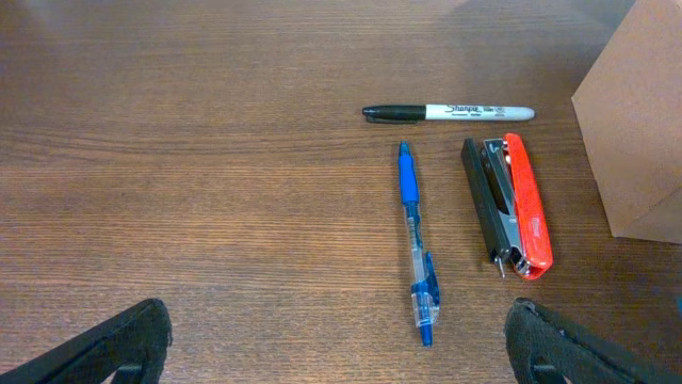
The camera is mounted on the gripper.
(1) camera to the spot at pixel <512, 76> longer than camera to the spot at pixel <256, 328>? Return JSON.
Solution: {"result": true}
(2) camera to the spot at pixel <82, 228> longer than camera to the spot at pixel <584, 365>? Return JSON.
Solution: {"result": true}
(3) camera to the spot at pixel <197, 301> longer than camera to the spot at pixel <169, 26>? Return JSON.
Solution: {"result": false}
